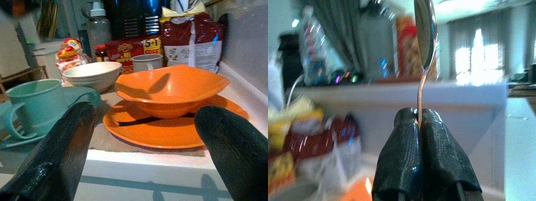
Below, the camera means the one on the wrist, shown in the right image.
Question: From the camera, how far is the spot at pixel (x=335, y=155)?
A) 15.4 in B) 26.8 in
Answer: A

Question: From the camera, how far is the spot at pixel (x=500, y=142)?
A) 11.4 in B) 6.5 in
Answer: A

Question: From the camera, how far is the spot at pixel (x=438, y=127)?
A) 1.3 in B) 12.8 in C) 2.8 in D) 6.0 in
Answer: C

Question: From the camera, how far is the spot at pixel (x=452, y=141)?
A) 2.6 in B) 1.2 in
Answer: A

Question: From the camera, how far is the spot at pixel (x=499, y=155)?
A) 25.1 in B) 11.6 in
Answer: B

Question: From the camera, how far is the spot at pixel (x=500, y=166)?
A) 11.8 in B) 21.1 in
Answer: A

